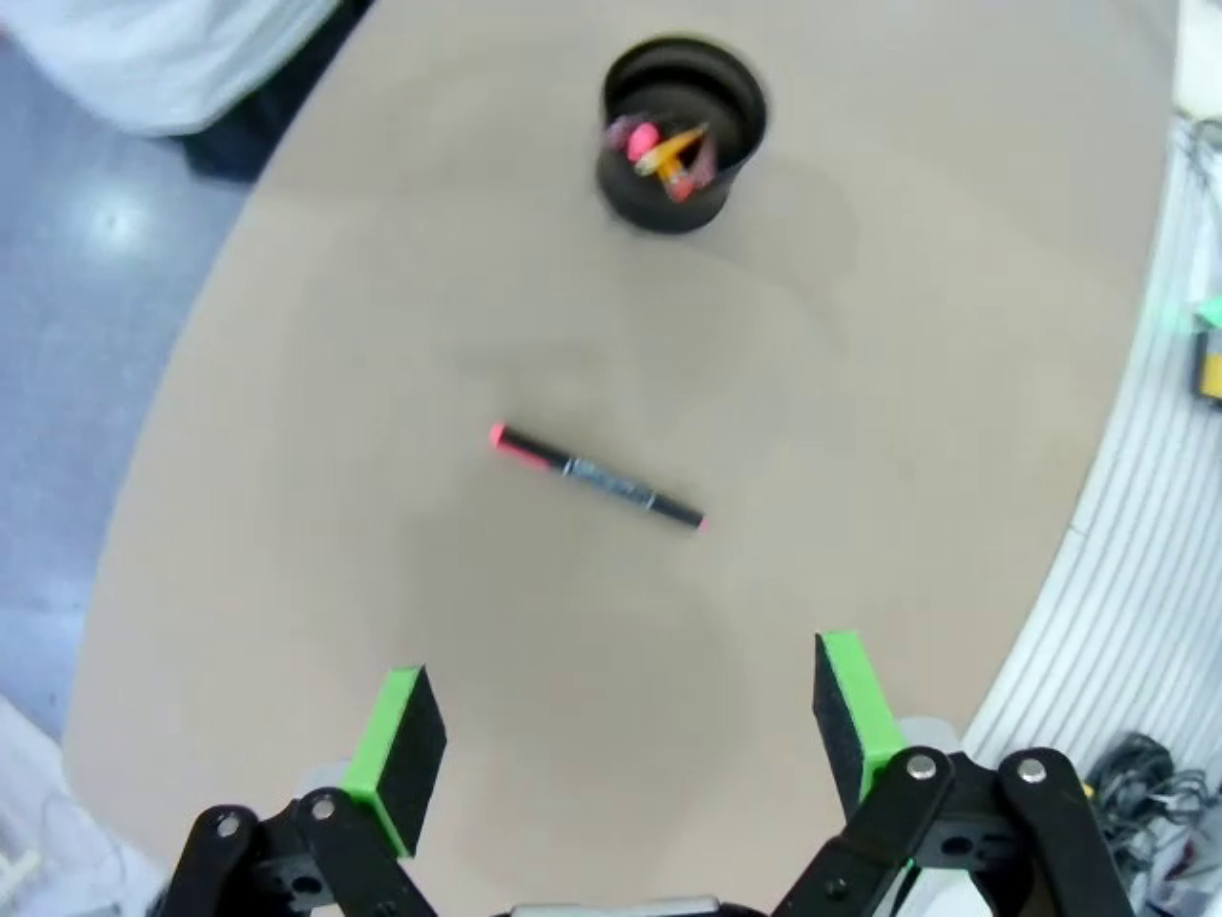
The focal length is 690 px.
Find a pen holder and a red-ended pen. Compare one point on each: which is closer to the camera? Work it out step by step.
Pen holder: pixel (684, 81), depth ≈ 32.8 cm
Red-ended pen: pixel (537, 453), depth ≈ 39.8 cm
Comparison: 32.8 < 39.8
Closer: pen holder
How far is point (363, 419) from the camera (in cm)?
40.0
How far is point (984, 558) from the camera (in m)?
0.422
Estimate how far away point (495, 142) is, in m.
0.394
